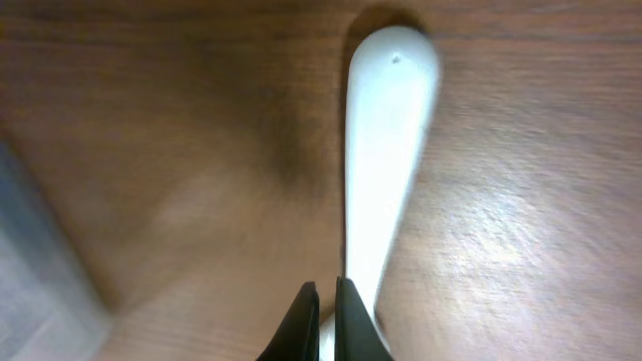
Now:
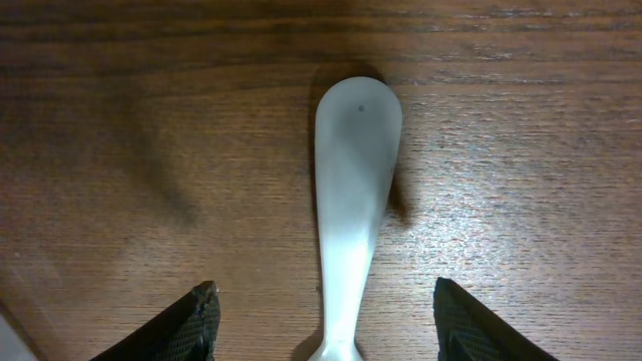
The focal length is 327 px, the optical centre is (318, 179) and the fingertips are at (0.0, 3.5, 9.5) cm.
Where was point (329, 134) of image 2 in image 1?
[361, 89]
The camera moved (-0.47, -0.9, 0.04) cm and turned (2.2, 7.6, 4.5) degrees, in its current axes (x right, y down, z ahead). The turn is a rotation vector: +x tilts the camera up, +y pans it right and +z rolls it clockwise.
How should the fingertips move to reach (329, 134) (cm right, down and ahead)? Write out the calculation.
Same point in image 1: (361, 89)
Lens distortion: small
Without the rotation = (361, 89) rotated by (-2.2, -7.6, -4.5) degrees = (311, 102)
Disparity in y = 102 - 134 = -32 px
Pixels from centre = 102 - 179 = -77 px
Depth = (focal length × move down - pixels from centre × move ahead) / disparity = (327 × (-0.9) - (-77) × 0.04) / (-32) = (-294.3 - (-3.08)) / (-32) = -291.22 / (-32) = 9.1 cm
Right of the camera = (x - centre x) × depth / focal length = (329 - 318) × 9.1 / 327 = 0.3 cm
Down from the camera = (y - centre y) × depth / focal length = (134 - 179) × 9.1 / 327 = -1.3 cm
Offset = (right, down, depth) - fingertips = (0.3, -1.3, 9.1) - (0.0, 3.5, 9.5) = (0.3, -4.8, -0.4) cm
Between the fingers? no
